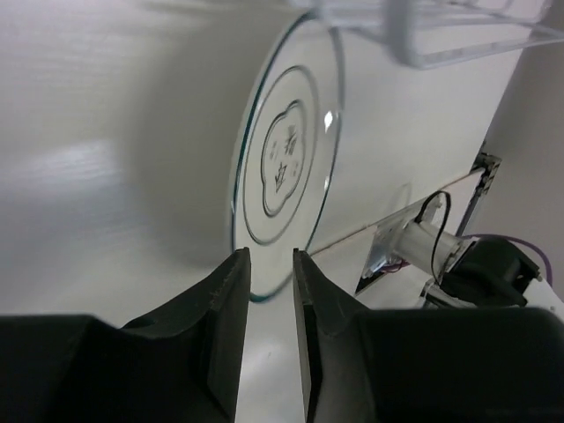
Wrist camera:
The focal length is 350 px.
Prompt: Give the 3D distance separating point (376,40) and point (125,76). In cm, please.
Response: 20.6

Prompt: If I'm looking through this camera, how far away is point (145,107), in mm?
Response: 174

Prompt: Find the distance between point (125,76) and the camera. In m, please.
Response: 0.161

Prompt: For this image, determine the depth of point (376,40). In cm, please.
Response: 28.0

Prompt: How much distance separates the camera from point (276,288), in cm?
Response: 33.1

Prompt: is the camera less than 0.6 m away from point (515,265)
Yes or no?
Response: Yes.

